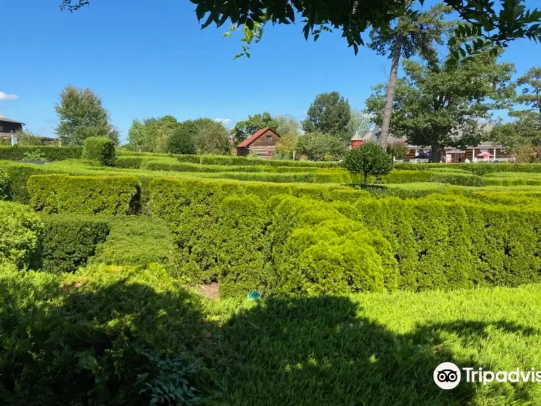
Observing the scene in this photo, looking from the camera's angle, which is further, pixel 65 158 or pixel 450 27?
pixel 65 158

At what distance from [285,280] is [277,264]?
0.77 meters

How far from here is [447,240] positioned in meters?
5.87

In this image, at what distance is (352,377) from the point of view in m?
1.98

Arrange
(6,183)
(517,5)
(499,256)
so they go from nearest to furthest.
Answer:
(517,5)
(499,256)
(6,183)

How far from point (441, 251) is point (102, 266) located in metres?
4.91

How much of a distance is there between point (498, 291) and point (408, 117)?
103 ft

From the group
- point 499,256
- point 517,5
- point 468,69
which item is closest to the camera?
point 517,5

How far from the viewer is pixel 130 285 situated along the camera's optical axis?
2.55 metres

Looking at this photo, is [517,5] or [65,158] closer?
[517,5]

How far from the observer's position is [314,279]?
13.5 ft

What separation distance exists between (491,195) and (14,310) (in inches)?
317

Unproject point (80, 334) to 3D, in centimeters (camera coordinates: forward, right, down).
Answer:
(188, -93, 65)

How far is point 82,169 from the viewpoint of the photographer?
32.1 ft

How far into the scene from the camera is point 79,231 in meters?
6.09

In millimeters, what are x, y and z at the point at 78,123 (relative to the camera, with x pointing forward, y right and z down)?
(52135, -26285, -10866)

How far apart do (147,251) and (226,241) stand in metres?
2.08

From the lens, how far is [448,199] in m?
6.80

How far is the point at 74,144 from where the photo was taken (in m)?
50.0

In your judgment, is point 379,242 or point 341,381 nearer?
point 341,381

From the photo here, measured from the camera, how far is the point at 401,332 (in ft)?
8.29

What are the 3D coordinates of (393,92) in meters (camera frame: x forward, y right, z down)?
(22.54, 7.45, -6.70)

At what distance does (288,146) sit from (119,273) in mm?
52686
